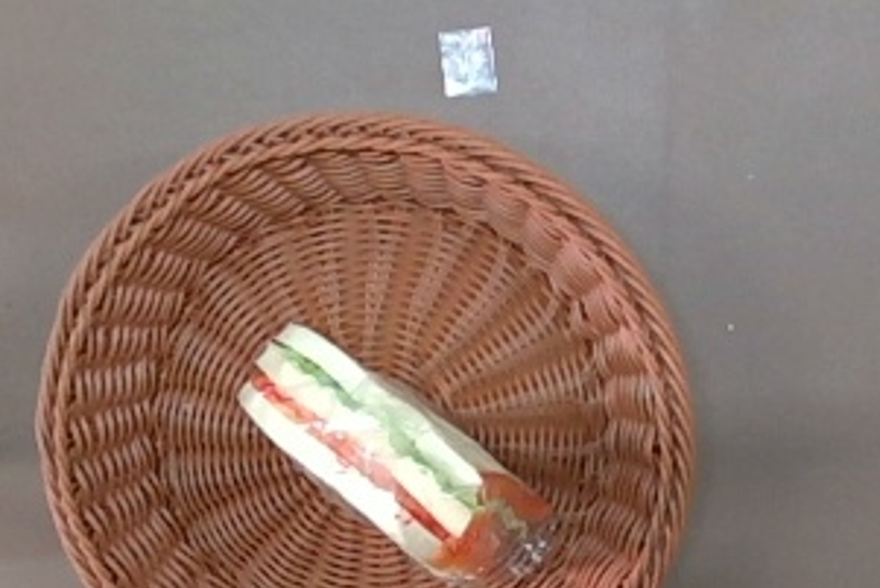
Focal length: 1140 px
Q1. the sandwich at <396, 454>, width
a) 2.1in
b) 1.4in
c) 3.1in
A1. a

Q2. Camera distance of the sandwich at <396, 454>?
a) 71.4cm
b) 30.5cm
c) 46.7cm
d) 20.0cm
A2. c

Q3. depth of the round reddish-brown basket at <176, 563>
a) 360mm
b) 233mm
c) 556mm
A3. c

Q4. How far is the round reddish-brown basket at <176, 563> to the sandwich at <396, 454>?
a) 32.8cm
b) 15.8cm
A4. b

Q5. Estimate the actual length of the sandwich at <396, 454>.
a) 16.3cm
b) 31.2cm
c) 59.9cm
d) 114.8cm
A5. a

